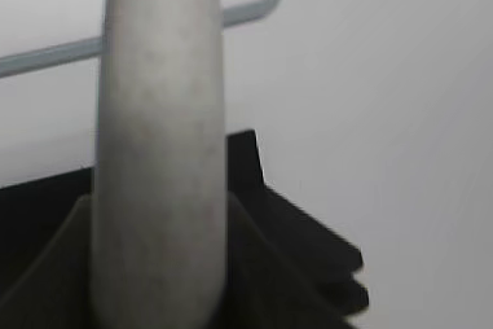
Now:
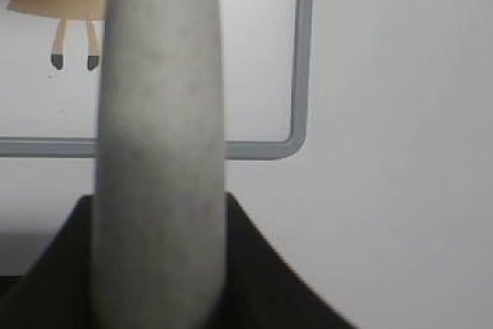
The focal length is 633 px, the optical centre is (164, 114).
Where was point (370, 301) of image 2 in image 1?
[372, 119]
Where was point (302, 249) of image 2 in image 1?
[302, 89]
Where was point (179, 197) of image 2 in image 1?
moved
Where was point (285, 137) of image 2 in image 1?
out of view
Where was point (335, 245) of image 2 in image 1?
[331, 78]
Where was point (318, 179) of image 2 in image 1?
[302, 24]
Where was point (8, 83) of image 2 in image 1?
[6, 5]
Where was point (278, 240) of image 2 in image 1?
[279, 86]
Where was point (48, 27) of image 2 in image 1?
out of view
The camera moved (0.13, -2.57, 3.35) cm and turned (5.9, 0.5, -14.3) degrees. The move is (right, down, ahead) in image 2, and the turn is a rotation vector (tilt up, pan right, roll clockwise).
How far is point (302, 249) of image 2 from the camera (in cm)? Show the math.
Same point in image 1: (302, 89)
Lens distortion: small
With the camera's turn undone = (302, 89) rotated by (-5.9, -0.5, 14.3) degrees = (291, 188)
Disparity in y = 188 − 249 = -61 px
Pixels from centre = 188 − 114 = 74 px
Depth = (focal length × move down − pixels from centre × move ahead) ÷ disparity = (633 × (-2.57) − 74 × 3.35) ÷ (-61) = (-1626.81 − 247.9) ÷ (-61) = -1874.71 ÷ (-61) = 30.7 cm
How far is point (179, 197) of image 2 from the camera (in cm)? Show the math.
Same point in image 1: it moved, so can't triangulate
Depth by eye ≈ 8.4 cm
